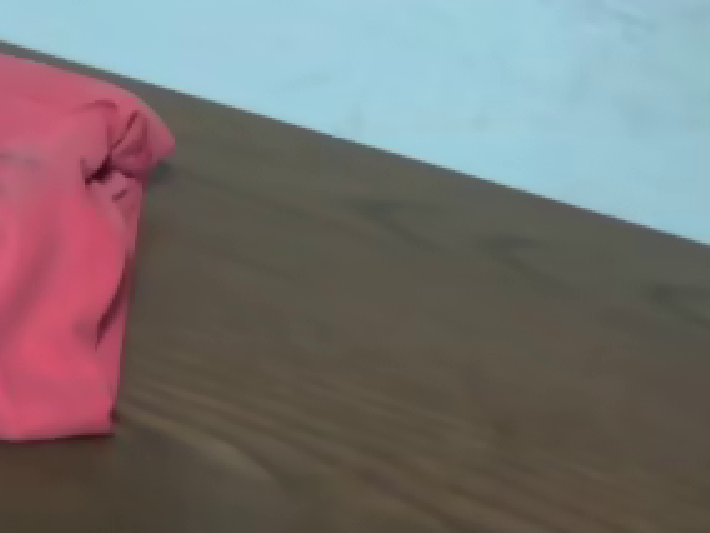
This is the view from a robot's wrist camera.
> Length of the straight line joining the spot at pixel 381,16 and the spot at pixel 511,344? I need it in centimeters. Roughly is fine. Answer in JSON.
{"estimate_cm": 26}
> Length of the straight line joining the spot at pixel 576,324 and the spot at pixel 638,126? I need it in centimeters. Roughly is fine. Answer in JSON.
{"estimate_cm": 19}
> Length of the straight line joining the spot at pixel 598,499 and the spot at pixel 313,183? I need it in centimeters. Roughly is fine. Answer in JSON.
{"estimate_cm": 28}
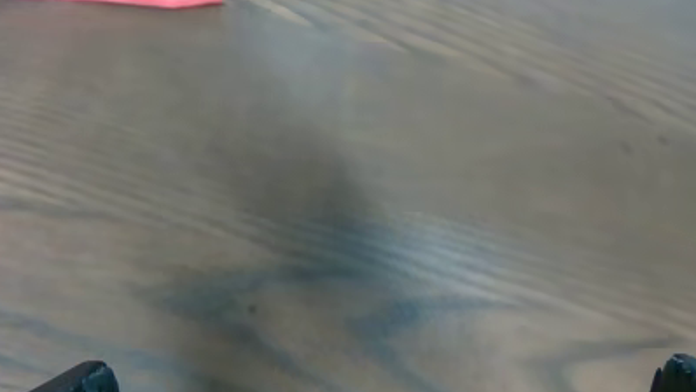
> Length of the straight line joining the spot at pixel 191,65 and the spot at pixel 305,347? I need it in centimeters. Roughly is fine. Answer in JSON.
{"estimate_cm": 20}
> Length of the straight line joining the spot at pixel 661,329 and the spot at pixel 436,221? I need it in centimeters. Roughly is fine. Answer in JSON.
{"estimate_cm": 16}
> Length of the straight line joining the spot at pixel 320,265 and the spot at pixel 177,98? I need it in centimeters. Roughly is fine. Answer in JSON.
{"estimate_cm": 14}
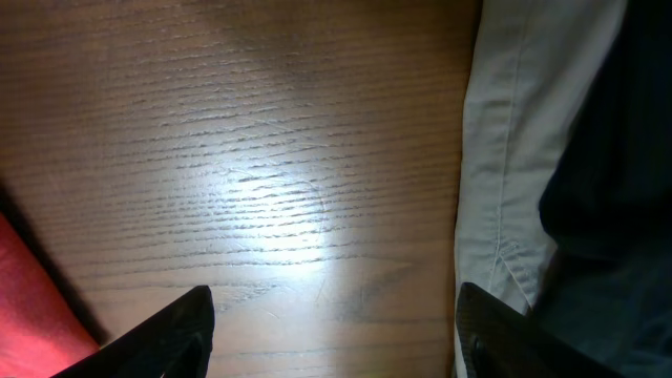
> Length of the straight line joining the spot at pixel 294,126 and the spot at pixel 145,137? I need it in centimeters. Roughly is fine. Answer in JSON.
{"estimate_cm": 7}
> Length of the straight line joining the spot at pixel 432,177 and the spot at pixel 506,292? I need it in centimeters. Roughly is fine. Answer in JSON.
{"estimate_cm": 8}
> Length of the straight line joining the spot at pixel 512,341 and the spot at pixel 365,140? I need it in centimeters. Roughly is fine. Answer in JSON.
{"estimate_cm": 12}
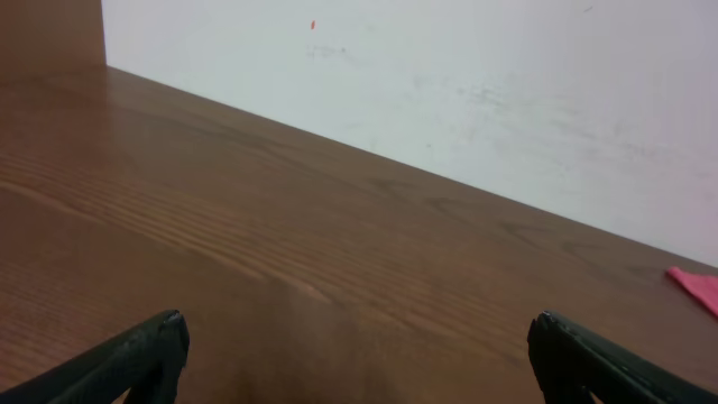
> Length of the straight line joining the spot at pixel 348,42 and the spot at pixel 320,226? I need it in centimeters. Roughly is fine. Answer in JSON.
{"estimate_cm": 30}
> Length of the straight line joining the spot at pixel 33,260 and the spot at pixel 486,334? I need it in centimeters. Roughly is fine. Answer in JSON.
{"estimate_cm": 38}
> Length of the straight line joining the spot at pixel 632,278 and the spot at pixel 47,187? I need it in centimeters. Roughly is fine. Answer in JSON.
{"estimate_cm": 70}
